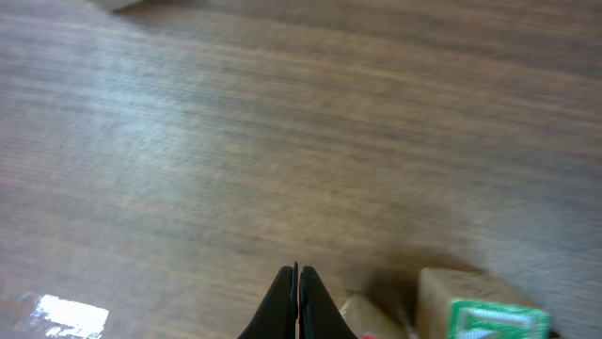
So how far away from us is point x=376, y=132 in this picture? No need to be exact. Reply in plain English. 13 centimeters from the camera.
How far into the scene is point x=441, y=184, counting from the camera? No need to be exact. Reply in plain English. 12 centimeters from the camera.
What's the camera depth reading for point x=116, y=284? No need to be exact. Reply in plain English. The depth is 14 centimeters.
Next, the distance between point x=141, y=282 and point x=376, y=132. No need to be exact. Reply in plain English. roughly 12 centimeters
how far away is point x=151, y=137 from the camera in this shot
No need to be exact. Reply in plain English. I'd say 14 centimeters.
